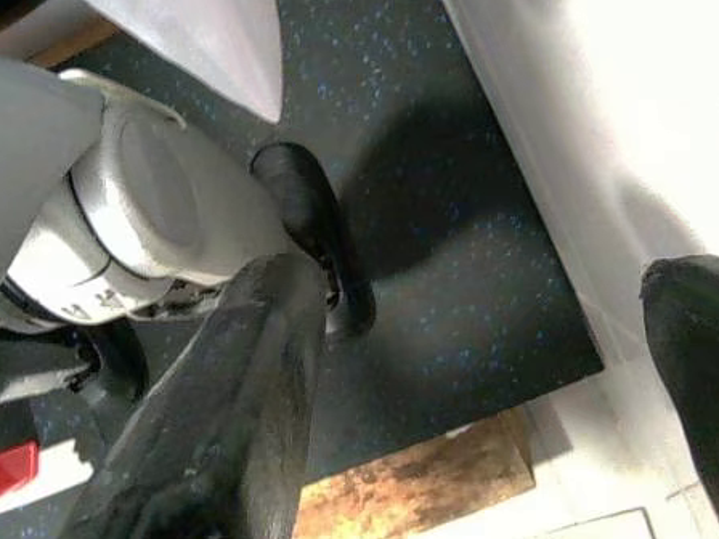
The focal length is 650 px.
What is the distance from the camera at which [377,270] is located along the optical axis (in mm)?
632

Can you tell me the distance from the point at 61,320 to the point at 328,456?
0.429m

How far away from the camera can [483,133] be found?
23.68 inches

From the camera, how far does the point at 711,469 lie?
8.6cm

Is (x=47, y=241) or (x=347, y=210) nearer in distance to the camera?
(x=47, y=241)

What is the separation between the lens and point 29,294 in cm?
24.7

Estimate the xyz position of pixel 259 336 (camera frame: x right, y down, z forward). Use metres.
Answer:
(-0.011, 0.007, 0.071)

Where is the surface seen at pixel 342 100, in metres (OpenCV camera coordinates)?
(-0.015, -0.165, 0.618)

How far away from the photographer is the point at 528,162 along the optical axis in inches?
21.81

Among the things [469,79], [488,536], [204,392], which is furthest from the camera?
[488,536]

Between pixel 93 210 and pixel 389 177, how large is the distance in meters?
0.417

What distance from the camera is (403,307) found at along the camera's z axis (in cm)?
63.2

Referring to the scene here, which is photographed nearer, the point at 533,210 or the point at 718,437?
the point at 718,437

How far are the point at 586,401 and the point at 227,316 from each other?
0.729 m

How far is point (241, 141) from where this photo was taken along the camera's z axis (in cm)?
63.6

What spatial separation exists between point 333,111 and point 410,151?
0.084 meters

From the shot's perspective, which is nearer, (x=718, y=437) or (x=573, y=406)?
(x=718, y=437)

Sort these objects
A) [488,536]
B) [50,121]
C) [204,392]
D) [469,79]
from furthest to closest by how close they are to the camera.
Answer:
[488,536], [469,79], [50,121], [204,392]

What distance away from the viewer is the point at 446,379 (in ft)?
2.073

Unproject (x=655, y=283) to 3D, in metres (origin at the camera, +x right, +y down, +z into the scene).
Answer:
(0.044, 0.002, 0.094)

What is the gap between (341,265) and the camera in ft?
2.061

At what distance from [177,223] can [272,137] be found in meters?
0.387

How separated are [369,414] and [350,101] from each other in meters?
0.304
